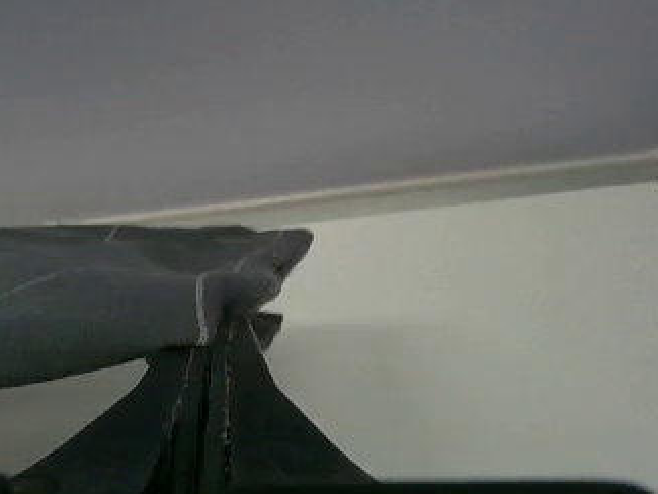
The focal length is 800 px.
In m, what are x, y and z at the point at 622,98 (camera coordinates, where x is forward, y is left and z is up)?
(0.622, -0.219, 0.112)

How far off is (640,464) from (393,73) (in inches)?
11.82

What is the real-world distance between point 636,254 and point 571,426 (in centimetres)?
15.0

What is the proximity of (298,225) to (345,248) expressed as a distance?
4.5cm

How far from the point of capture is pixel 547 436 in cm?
53.1

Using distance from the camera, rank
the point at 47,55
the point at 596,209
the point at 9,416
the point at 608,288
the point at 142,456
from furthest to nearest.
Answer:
1. the point at 596,209
2. the point at 608,288
3. the point at 9,416
4. the point at 47,55
5. the point at 142,456

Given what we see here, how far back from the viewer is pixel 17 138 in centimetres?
57.1

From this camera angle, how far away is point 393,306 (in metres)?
0.592

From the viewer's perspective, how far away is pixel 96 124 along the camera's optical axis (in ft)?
1.870

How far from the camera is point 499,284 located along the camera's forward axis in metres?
0.600

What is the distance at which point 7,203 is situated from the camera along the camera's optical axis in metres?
0.629

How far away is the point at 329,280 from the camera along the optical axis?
60.8cm

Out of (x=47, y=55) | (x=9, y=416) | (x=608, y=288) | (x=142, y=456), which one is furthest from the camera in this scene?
(x=608, y=288)

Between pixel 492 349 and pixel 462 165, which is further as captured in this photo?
pixel 462 165

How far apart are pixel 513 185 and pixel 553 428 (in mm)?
206

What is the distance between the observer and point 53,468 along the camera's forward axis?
0.080m

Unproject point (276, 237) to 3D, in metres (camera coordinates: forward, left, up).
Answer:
(0.615, 0.041, 0.007)

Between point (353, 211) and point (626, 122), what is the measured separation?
222mm

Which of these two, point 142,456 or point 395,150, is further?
point 395,150

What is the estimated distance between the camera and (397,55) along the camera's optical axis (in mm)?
556

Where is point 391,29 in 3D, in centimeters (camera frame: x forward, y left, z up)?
(53.7, -4.1, 14.5)

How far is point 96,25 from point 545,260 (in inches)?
14.20

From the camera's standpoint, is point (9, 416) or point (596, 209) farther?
point (596, 209)
